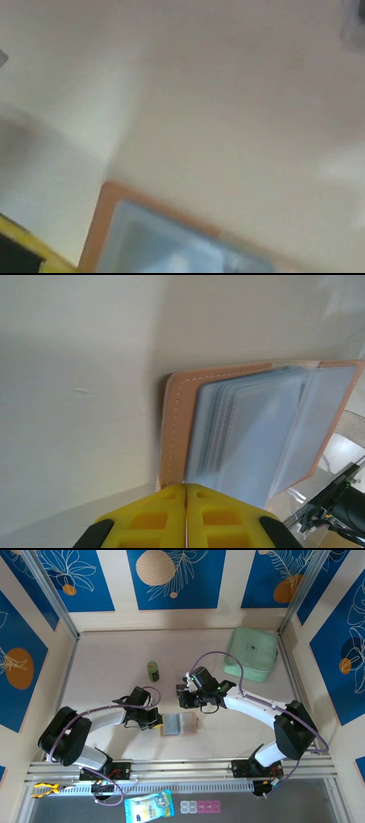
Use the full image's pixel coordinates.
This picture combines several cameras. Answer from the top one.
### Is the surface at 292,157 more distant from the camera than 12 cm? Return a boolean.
true

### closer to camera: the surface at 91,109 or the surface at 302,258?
surface at 302,258

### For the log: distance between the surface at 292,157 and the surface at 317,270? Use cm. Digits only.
4.2

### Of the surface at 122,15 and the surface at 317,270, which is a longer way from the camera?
surface at 122,15

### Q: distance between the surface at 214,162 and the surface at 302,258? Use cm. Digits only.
5.0

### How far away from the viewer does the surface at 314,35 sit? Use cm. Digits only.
18.7

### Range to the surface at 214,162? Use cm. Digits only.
20.2

